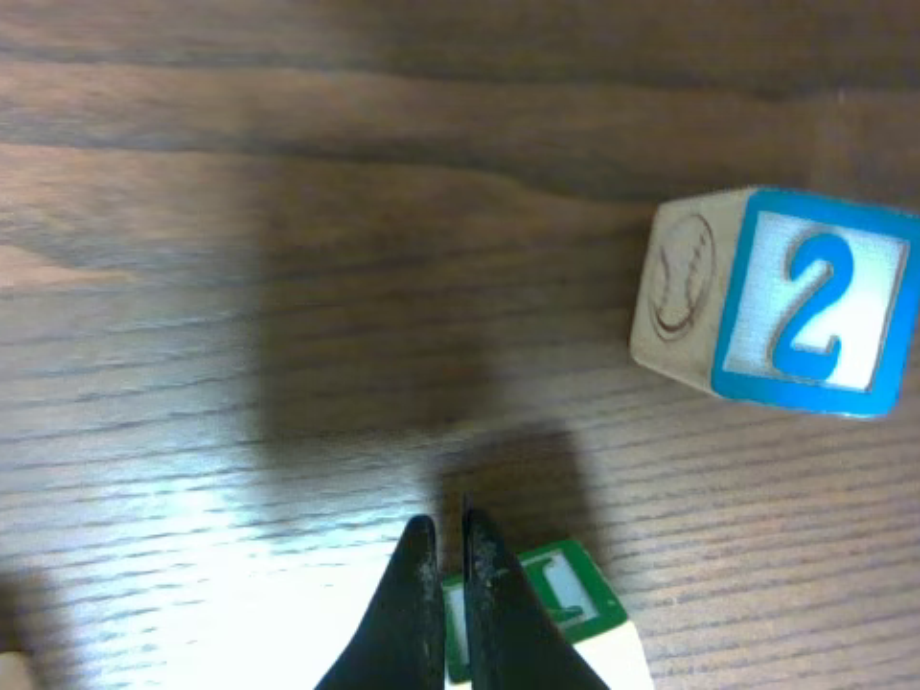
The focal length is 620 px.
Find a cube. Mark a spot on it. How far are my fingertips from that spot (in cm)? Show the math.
Where the fingertips would meet: at (435, 570), depth ≈ 9.5 cm
Cube: at (784, 271), depth ≈ 8.6 cm
Ahead = object depth - fingertip depth = 8.6 - 9.5 = -0.9 cm
Right of the fingertips ≈ 4.9 cm
Down from the fingertips ≈ -4.5 cm
Straight-line distance = √(ahead² + right² + down²) = √((-0.9)² + 4.9² + (-4.5)²) = 6.7 cm
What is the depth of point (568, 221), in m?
0.113
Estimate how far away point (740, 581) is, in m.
0.125
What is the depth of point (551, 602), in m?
0.105
